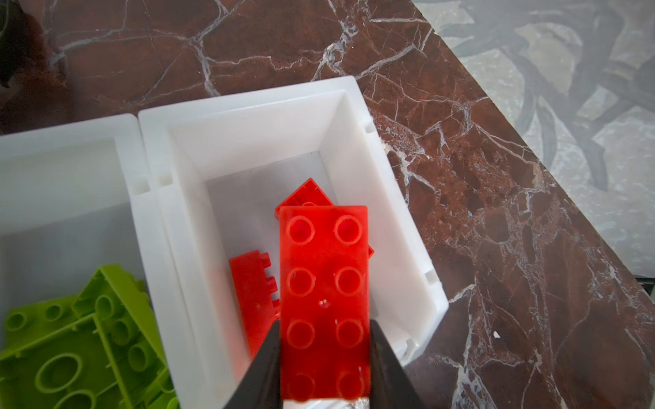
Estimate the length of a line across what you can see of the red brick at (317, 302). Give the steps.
Actual span ≈ 3.0 cm
Edges: (281, 303), (368, 302)
Apparent span = √((368 − 281)² + (303 − 302)²) = 87 px
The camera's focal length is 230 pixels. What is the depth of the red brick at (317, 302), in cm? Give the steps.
Distance from the camera = focal length × actual span ÷ apparent span = 230 × 3.0 ÷ 87 = 7.9 cm
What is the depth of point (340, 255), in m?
0.08
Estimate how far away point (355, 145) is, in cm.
14.9
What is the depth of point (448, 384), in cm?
19.4
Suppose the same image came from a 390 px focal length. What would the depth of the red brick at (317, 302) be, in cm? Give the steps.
Distance from the camera = focal length × actual span ÷ apparent span = 390 × 3.0 ÷ 87 = 13.4 cm
